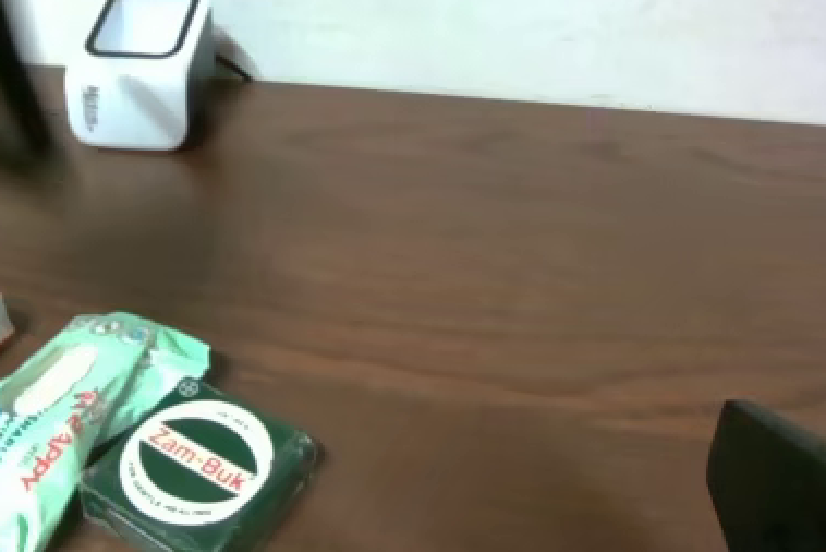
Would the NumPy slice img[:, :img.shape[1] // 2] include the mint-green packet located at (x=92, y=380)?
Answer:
yes
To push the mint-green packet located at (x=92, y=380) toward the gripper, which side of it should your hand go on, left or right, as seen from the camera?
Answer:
left
